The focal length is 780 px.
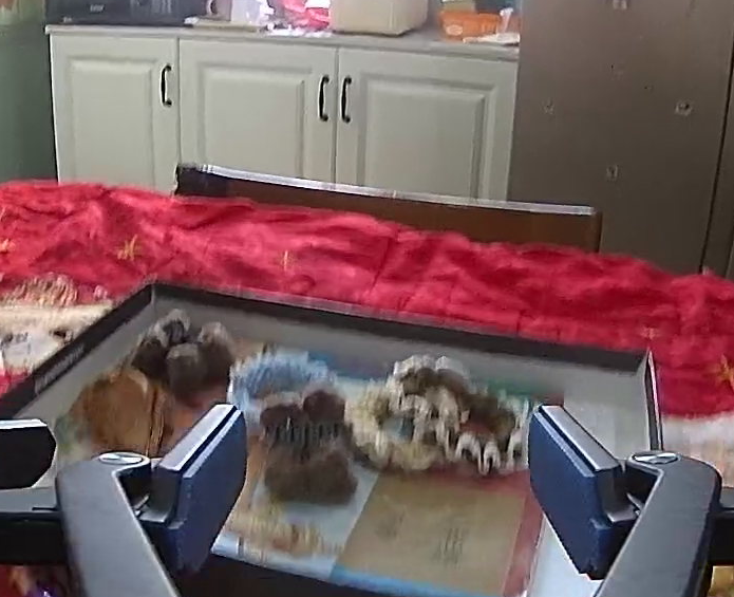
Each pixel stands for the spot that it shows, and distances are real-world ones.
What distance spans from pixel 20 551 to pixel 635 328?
52.0cm

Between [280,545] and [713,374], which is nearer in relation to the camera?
[280,545]

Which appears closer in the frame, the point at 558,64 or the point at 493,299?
the point at 493,299

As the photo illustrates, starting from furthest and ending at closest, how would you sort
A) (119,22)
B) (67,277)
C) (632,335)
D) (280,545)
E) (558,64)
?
1. (119,22)
2. (558,64)
3. (67,277)
4. (632,335)
5. (280,545)

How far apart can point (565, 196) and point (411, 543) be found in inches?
47.37

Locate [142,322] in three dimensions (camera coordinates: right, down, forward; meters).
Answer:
(-0.146, 0.017, 0.497)

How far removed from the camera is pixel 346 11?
1889 millimetres

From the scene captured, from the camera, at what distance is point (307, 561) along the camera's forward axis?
0.332 metres

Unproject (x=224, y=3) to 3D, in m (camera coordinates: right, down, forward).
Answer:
(-0.389, -0.787, 1.993)

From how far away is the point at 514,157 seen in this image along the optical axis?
1.460m

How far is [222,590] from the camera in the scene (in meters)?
0.295

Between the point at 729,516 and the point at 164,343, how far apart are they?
38.7 centimetres

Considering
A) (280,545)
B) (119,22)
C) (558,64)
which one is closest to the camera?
(280,545)

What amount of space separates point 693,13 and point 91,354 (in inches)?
47.73

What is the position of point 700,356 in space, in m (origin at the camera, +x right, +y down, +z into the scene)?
(0.225, 0.042, 0.499)

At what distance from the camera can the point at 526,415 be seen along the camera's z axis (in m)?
0.430

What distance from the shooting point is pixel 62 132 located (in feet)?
7.183

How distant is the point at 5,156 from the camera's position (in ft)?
7.281

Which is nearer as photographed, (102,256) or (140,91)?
(102,256)

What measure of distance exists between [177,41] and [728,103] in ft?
4.486

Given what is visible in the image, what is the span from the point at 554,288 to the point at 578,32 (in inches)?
35.57

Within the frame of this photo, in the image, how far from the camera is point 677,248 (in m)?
1.419

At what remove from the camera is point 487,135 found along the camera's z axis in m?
1.804
